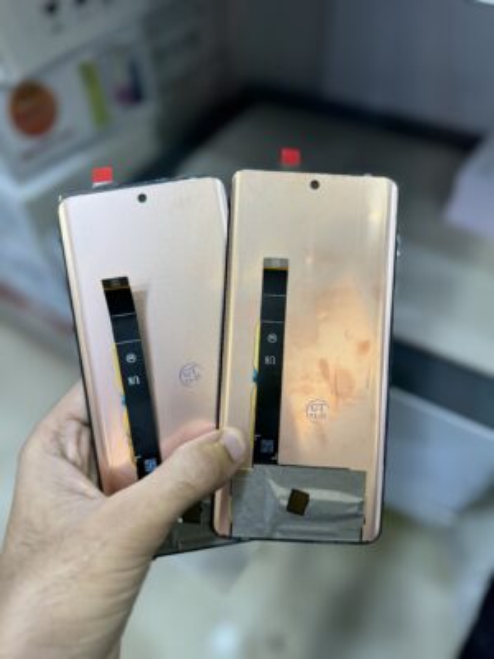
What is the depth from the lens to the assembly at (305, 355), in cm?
19.8
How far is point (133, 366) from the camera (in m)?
0.196
